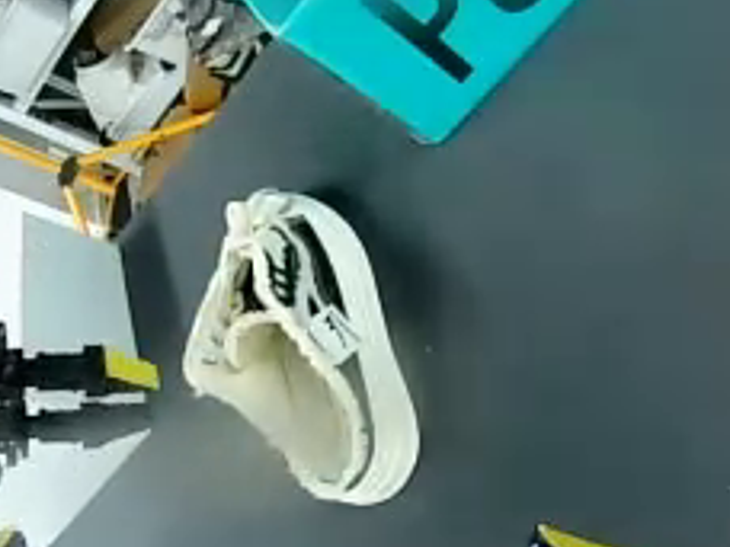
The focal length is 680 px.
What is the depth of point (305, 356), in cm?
40.4
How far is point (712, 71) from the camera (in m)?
0.31
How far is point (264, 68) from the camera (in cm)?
69.3
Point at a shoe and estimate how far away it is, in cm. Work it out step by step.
Position in the image: (292, 347)
Edges: (189, 386), (385, 325)
Size in the image = √((385 − 189)² + (386 − 325)²) = 205 px
Physical size ≈ 13.3 cm
Depth = focal length × physical size / size in the image = 680 × 13.3 / 205 = 44.1 cm
